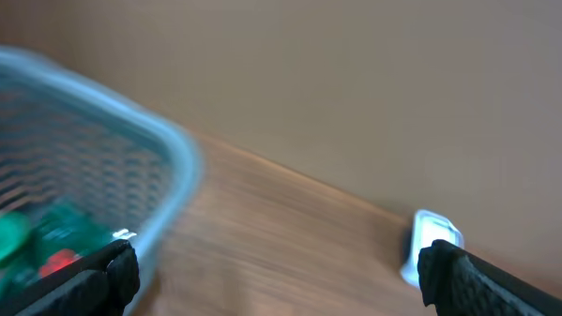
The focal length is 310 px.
[request] Give the horizontal offset in the image from the fingertips to the basket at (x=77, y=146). Measure in inches.
[reply] left by 10.2 in
[request] Give me the range from the camera to the green round lid. Measure in inches.
[reply] 14.1 in
[request] Tell me the along-axis distance from the gripper's tips to the basket. Measure in inches.
[reply] 10.6 in
[request] how far is the green round lid off the gripper centerline, left or right? Measure in inches.
[reply] left by 12.9 in
